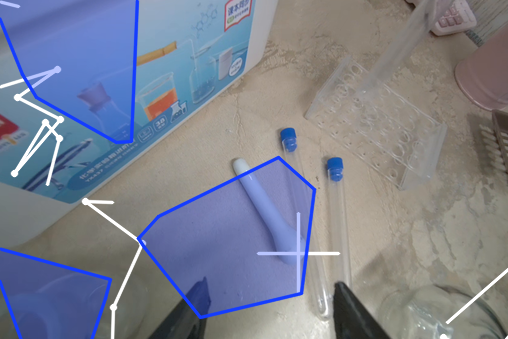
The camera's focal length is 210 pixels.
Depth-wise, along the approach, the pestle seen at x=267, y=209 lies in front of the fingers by 8.7 cm.
